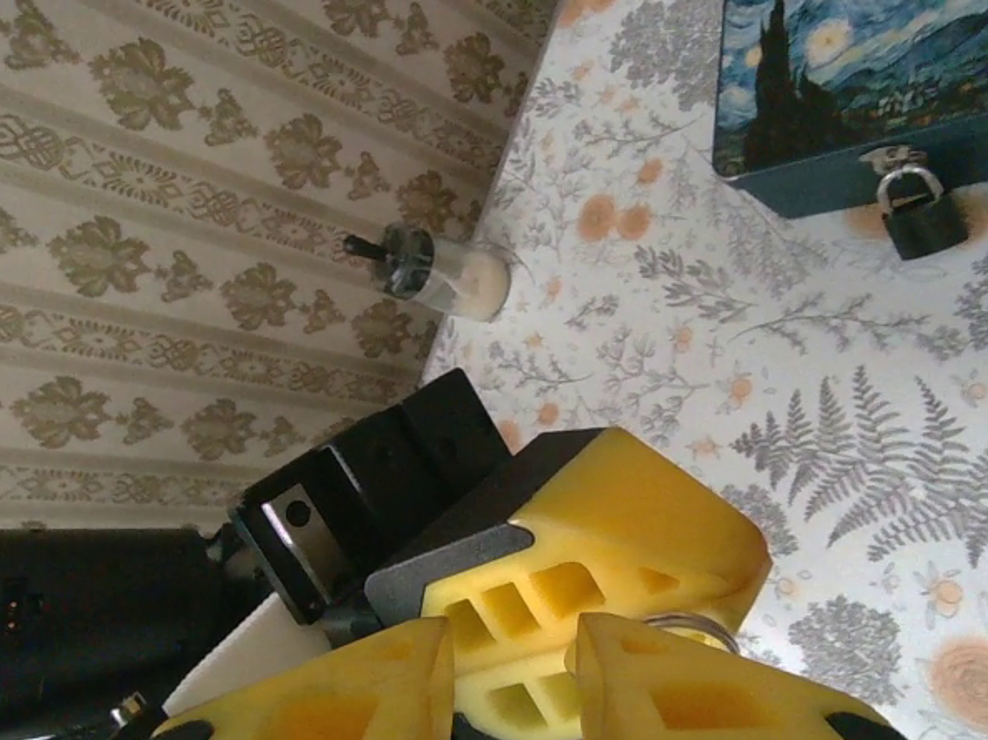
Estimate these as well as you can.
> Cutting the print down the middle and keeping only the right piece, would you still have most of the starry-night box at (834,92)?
yes
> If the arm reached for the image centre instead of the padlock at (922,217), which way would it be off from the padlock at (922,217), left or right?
left
